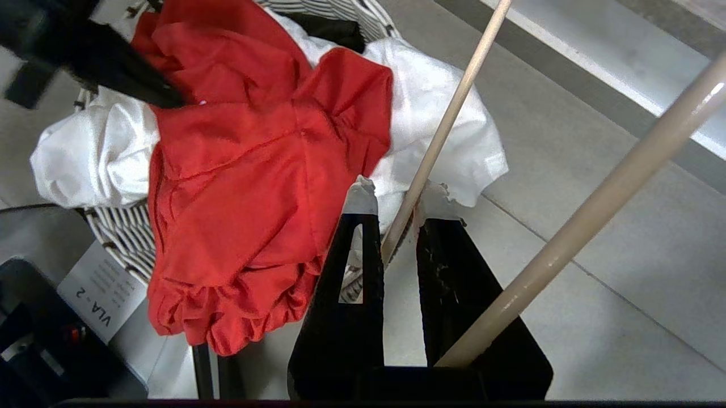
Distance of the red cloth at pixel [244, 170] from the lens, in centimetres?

26.8 centimetres

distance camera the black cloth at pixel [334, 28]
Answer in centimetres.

38.9 centimetres

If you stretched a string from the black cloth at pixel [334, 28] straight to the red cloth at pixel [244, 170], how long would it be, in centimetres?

20.9 centimetres

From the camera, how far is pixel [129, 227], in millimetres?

406 millimetres

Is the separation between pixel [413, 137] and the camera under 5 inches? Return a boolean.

false

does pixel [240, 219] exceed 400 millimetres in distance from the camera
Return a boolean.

false

